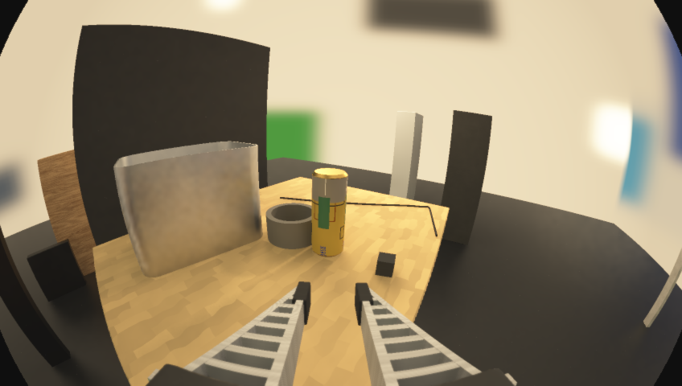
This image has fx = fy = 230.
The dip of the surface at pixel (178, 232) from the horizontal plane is 90°.
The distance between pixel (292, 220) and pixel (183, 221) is 8.5 inches.
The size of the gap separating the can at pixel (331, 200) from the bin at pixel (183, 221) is 4.0 inches.
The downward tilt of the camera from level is 18°.
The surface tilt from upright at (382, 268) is 0°.
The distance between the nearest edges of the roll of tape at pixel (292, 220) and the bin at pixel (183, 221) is 0.4 inches.
